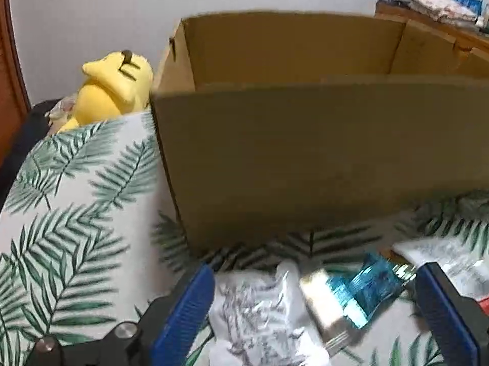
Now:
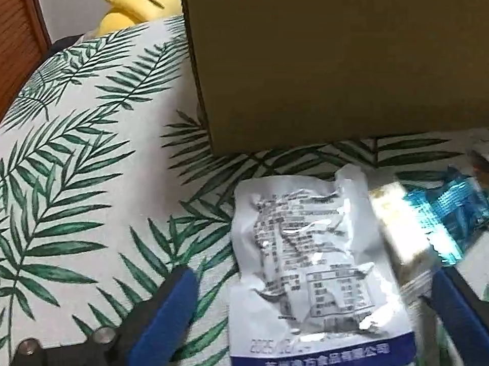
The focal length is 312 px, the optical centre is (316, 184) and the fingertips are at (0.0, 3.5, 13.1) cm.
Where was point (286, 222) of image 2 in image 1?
[243, 304]
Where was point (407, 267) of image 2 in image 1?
[327, 331]
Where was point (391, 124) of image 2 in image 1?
[330, 216]
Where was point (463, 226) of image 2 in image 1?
[368, 300]
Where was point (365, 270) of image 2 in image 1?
[298, 333]
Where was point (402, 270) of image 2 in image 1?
[324, 332]
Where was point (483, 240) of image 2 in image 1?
[394, 305]
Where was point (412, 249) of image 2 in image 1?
[331, 318]
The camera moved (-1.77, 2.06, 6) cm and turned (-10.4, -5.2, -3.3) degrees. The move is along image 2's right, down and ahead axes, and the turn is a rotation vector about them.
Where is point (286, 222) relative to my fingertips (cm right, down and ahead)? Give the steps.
In image 1: (243, 304)
Lens distortion: too large to triangulate
Depth ~ 11.8 cm
Right of the camera = (x - centre x) * depth / focal length = (286 - 316) * 11.8 / 312 = -1.1 cm
Down from the camera = (y - centre y) * depth / focal length = (222 - 184) * 11.8 / 312 = 1.4 cm
Offset = (right, down, depth) - fingertips = (-1.1, 1.4, 11.8) - (0.0, 3.5, 13.1) = (-1.1, -2.1, -1.3) cm
Between the fingers? no
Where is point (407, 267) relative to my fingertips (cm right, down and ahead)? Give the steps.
In image 1: (327, 331)
Lens distortion: too large to triangulate
Depth ~ 11.9 cm
Right of the camera ~ 3.6 cm
Down from the camera ~ 3.4 cm
Offset = (right, down, depth) - fingertips = (3.6, 3.4, 11.9) - (0.0, 3.5, 13.1) = (3.6, -0.1, -1.2) cm
Between the fingers? maybe
